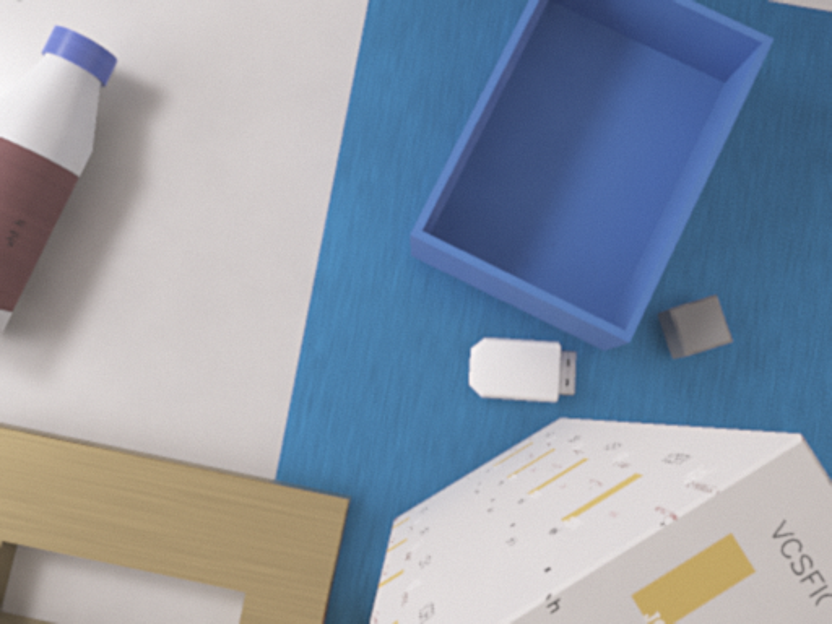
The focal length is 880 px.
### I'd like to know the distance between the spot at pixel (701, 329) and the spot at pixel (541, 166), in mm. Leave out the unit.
103

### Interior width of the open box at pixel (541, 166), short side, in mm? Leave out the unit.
92

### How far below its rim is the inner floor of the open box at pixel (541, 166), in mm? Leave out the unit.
46

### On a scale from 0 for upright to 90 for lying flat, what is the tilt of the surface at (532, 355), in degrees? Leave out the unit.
89

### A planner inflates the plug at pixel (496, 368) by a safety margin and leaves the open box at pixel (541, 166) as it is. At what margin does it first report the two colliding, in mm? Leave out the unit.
7

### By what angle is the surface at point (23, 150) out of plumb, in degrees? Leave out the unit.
71

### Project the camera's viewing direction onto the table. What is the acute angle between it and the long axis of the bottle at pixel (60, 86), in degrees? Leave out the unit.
27

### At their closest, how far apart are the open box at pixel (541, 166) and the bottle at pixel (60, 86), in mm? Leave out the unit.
151

